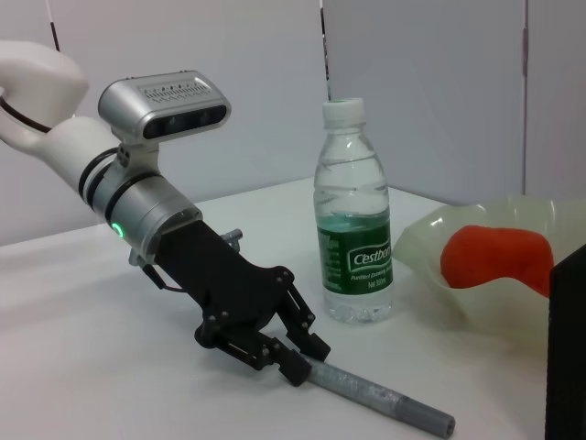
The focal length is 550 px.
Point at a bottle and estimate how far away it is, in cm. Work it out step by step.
Position in the image: (352, 228)
Endpoints: (341, 100), (364, 322)
Apparent size = √((364 - 341)² + (322 - 100)²) = 223 px
Actual size ≈ 17.6 cm
Depth = focal length × actual size / apparent size = 550 × 17.6 / 223 = 43.4 cm
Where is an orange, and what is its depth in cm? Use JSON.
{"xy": [494, 258], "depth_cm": 42.1}
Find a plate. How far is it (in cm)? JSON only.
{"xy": [430, 247], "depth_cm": 49.6}
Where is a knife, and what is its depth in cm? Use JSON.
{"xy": [384, 403], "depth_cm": 34.1}
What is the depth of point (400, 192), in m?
0.817
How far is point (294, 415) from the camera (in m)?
0.350
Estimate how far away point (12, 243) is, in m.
0.809
